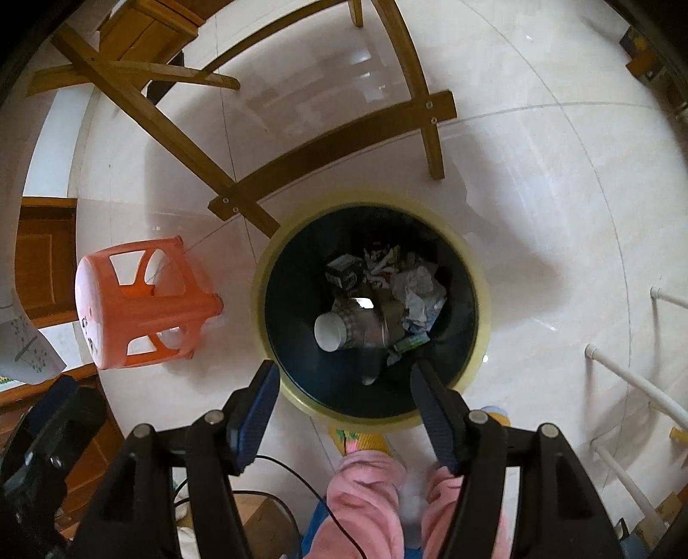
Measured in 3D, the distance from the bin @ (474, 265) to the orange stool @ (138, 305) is 549 millimetres.
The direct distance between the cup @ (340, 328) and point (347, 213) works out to 159 millimetres.
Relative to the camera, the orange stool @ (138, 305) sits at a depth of 398 millimetres.
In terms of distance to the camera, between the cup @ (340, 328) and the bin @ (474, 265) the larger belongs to the cup.
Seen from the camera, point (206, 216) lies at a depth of 591 millimetres.
